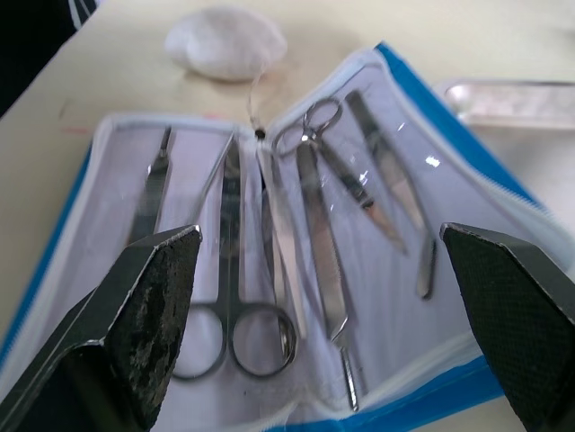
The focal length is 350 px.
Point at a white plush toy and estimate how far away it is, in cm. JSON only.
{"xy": [225, 42], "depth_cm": 25.7}
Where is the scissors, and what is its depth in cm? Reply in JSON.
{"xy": [230, 310], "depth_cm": 12.1}
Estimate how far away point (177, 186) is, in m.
0.165
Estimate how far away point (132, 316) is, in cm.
6.2
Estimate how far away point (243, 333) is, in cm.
11.6
